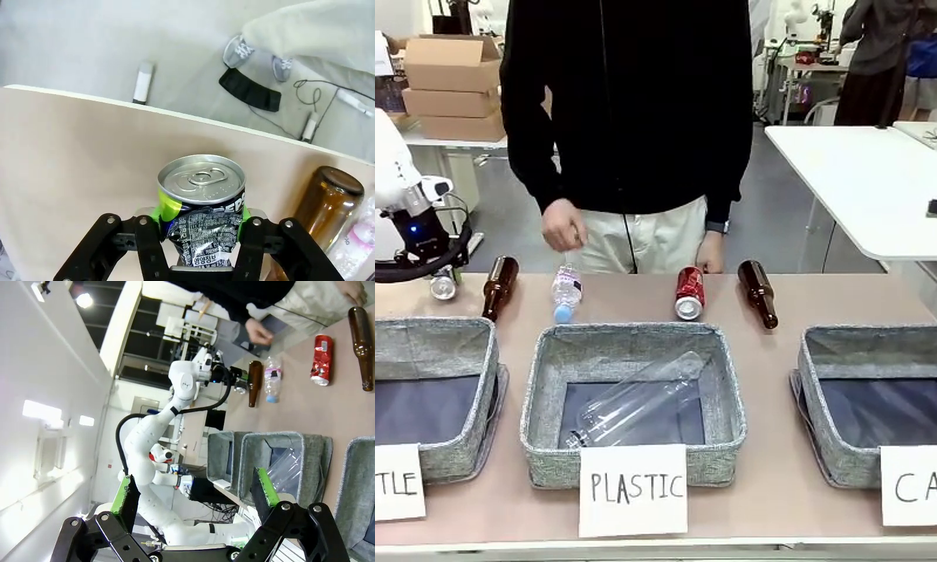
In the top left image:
Tell me which of the silvery-grey can at (202,181) and the spot at (56,174) is more distant from the lens.
A: the silvery-grey can at (202,181)
B: the spot at (56,174)
-> B
Tell me which of the spot at (91,157) and the spot at (42,255) is more distant from the lens.
A: the spot at (42,255)
B: the spot at (91,157)
-> A
Tell me which of the spot at (241,238) and the spot at (49,211) is more distant from the lens.
A: the spot at (241,238)
B: the spot at (49,211)
-> B
What's the z-distance of the spot at (180,140) from the camera?
A: 14.5 cm
B: 7.1 cm
-> A
What is the distance between the camera and the spot at (40,122)?
A: 3.9 cm
B: 12.8 cm
C: 7.0 cm
D: 23.4 cm
-> B
The silvery-grey can at (202,181) is how far from the spot at (91,157)?
A: 3.8 cm
B: 17.2 cm
C: 8.1 cm
-> C
Work out how far the spot at (56,174) is from the spot at (49,211).
A: 1.8 cm
B: 2.8 cm
C: 4.4 cm
-> C
Report the point-to-point distance between the spot at (241,238) and the spot at (42,255).
A: 89.4 cm
B: 22.0 cm
C: 44.4 cm
-> B
